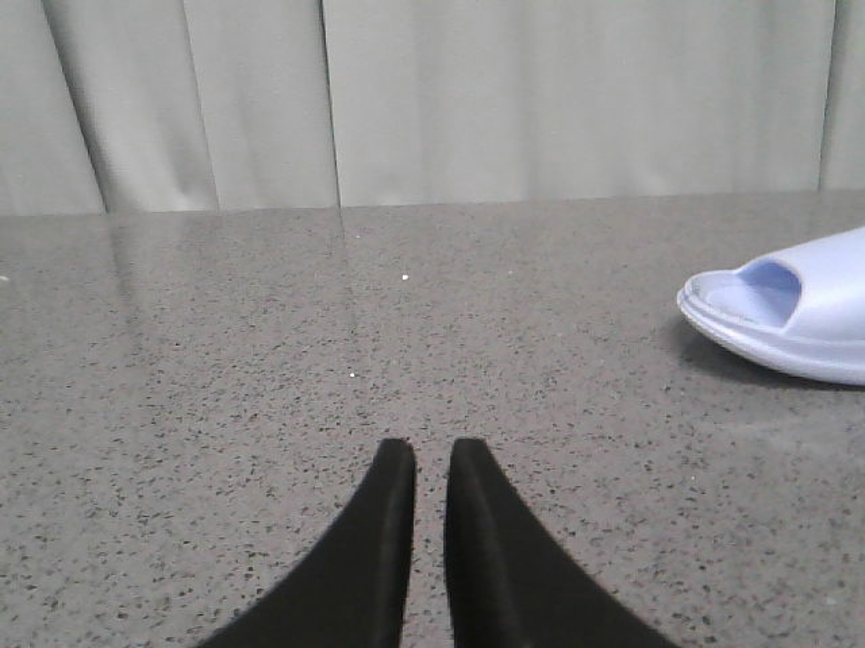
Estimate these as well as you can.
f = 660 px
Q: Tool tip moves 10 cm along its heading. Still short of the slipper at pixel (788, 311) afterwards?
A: yes
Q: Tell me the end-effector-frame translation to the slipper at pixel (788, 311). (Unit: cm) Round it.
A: Go 18 cm right, 5 cm down and 21 cm forward.
